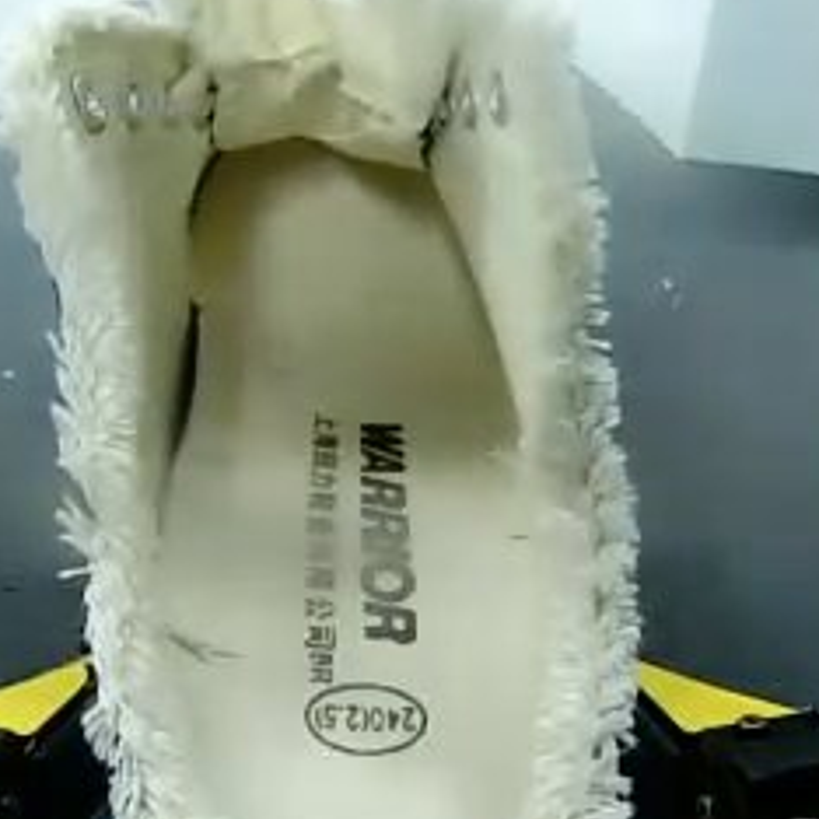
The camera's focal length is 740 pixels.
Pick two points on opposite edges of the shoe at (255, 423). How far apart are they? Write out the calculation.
Physical size ≈ 7.1 cm
Edge pixels: (61, 450), (612, 375)
Size in the image = sqrt((612 - 61)^2 + (450 - 375)^2) = 556 px
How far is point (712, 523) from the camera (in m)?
0.159
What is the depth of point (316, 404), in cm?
13.0
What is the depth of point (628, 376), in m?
0.198
